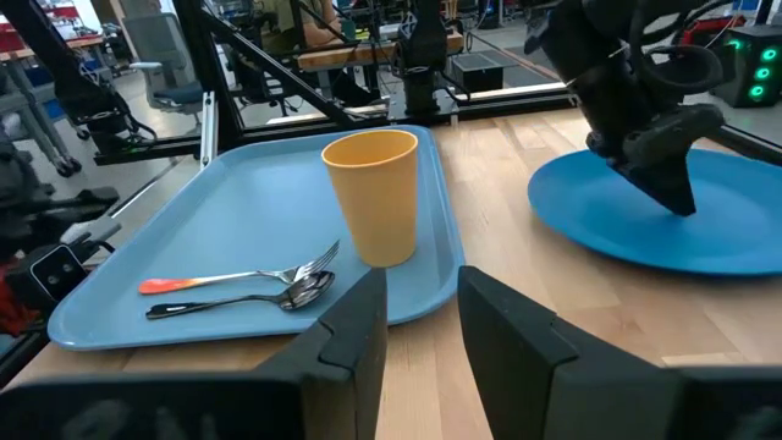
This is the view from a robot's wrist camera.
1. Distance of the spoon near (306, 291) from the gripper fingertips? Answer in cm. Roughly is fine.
23
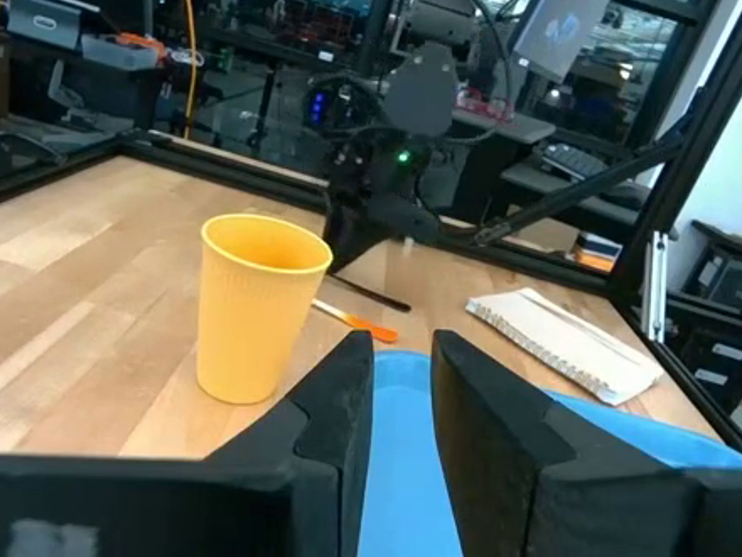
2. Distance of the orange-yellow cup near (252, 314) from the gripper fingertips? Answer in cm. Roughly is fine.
24
